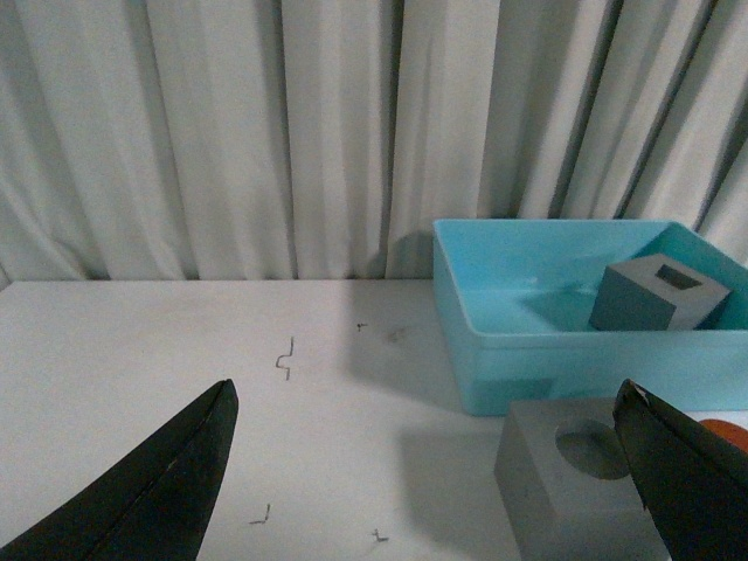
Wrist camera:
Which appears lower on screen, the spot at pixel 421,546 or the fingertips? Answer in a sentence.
In the frame, the spot at pixel 421,546 appears lower than the fingertips.
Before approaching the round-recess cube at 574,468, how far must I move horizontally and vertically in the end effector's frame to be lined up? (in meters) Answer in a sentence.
To center the round-recess cube at 574,468 on the tool axis, the gripper moves 0.118 m to the right and 0.176 m down.
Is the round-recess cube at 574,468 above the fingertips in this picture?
No.
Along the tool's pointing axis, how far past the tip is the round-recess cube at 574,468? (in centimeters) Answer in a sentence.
The approach depth from the fingertips to the round-recess cube at 574,468 is about 11.9 cm.
